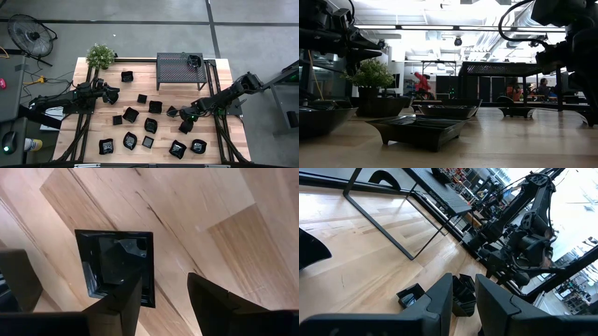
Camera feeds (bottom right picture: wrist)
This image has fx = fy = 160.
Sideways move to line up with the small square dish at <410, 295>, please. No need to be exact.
Left by 9 centimetres
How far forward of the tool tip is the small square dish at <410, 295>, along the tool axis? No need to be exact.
~16 centimetres
